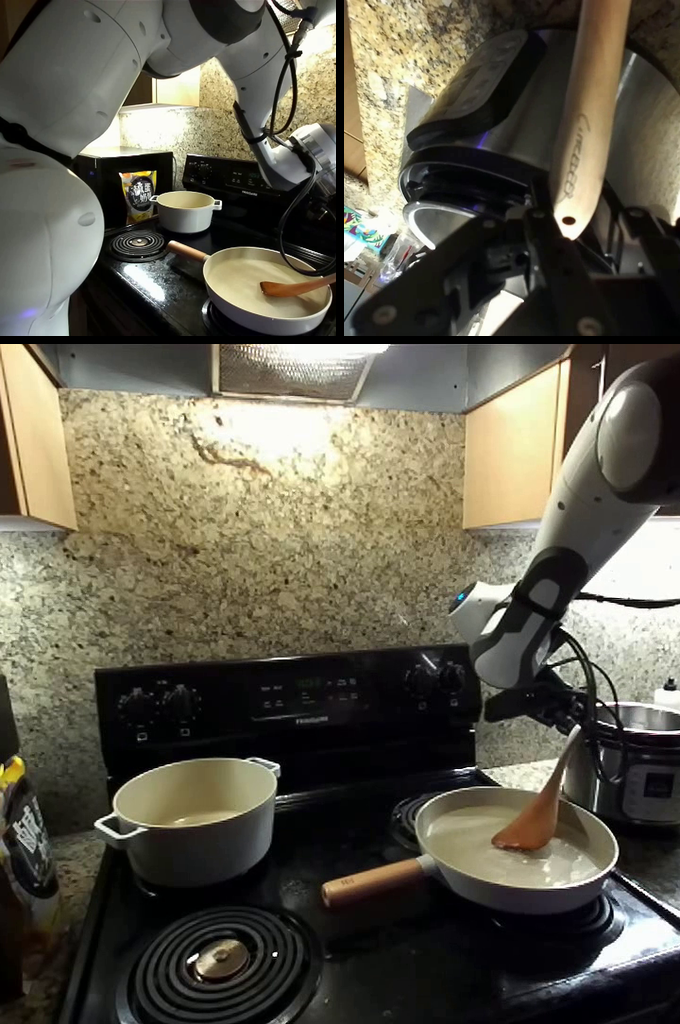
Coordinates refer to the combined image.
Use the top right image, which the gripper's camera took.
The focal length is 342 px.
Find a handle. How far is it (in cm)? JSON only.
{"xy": [590, 107], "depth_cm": 14.4}
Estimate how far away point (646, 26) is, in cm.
29.6
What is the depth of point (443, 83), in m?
0.48
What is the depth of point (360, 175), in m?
1.17
